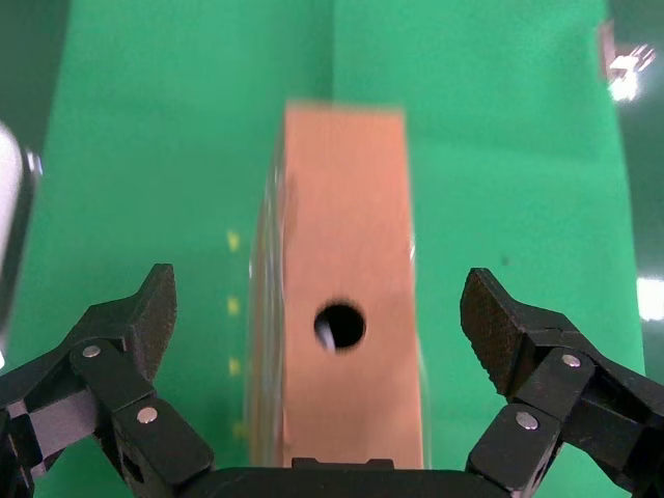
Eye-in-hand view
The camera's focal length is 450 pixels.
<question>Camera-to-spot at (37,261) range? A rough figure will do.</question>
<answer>Approximately 39 cm.</answer>
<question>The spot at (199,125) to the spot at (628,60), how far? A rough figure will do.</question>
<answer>My estimate is 51 cm.</answer>
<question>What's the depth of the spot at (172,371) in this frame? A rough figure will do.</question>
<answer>Maybe 39 cm.</answer>
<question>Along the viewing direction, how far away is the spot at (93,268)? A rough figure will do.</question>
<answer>About 40 cm.</answer>
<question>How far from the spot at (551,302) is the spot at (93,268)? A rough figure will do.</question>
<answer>Around 45 cm, point to point.</answer>
